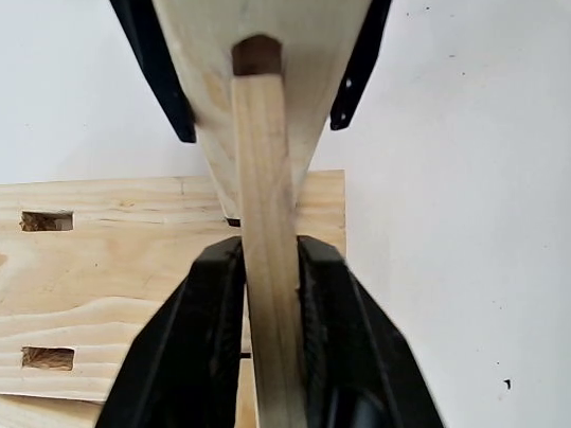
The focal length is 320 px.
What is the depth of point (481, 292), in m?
0.206
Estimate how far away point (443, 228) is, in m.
0.213
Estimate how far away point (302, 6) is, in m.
0.064
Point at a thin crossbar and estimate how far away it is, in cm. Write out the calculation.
Position in the image: (265, 170)
Endpoints: (241, 243), (295, 238)
Size in the image = √((295 - 241)² + (243 - 238)²) = 54 px
True size ≈ 1.3 cm
Distance = focal length · true size / size in the image = 320 · 1.3 / 54 = 7.7 cm
